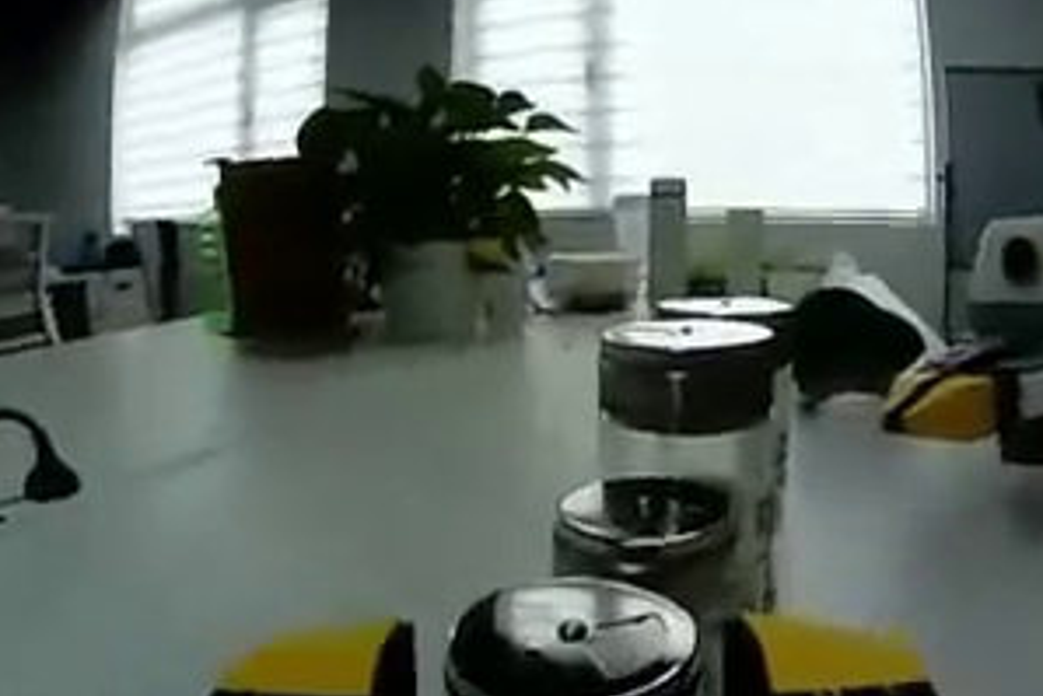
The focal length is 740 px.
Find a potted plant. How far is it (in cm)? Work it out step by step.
Pixel: (439, 166)
Endpoints: (351, 242), (552, 143)
Span in pixels = √((552 − 351)² + (242 − 143)²) = 224 px
Actual span ≈ 30.7 cm
Distance from the camera = focal length × actual span ÷ span in pixels = 740 × 30.7 ÷ 224 = 101.4 cm
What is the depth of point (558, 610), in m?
0.126
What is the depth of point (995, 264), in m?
0.358
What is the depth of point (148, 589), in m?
0.276
